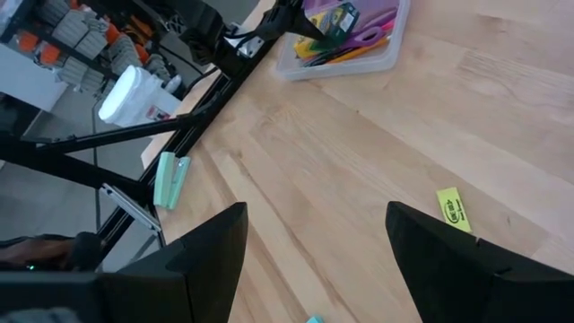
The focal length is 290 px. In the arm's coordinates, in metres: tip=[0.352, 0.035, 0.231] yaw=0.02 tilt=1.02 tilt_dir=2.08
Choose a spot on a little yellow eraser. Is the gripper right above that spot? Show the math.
Little yellow eraser: at (449, 197)
Spot straight below the gripper: (452, 276)
Error right in the image ≈ 0.016 m
Error up in the image ≈ 0.076 m
Image right, in the arm's axes = (cos(yaw), sin(yaw)) = (cos(0.02), sin(0.02)) = (1.000, 0.020)
Image up, in the arm's axes = (-sin(yaw), cos(yaw)) = (-0.020, 1.000)
Move = error right × image right + error up × image up = 0.016 × (1.000, 0.020) + 0.076 × (-0.020, 1.000) = (0.014, 0.076) m
Goal = tip + move = (0.352, 0.035) + (0.014, 0.076) = (0.366, 0.111) m
Length of the move = √(0.014² + 0.076²) = 0.077 m
Lined up (within 0.02 m)? 0.077 ≥ 0.02, so no
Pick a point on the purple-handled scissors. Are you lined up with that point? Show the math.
Purple-handled scissors: at (368, 34)
Spot straight below the gripper: (452, 276)
Error right in the image ≈ -0.029 m
Error up in the image ≈ 0.345 m
Image right, in the arm's axes = (cos(yaw), sin(yaw)) = (cos(0.02), sin(0.02)) = (1.000, 0.020)
Image up, in the arm's axes = (-sin(yaw), cos(yaw)) = (-0.020, 1.000)
Move = error right × image right + error up × image up = -0.029 × (1.000, 0.020) + 0.345 × (-0.020, 1.000) = (-0.036, 0.344) m
Goal = tip + move = (0.352, 0.035) + (-0.036, 0.344) = (0.316, 0.379) m
Length of the move = √((-0.036)² + 0.344²) = 0.346 m
Lined up (within 0.02 m)? 0.346 ≥ 0.02, so no
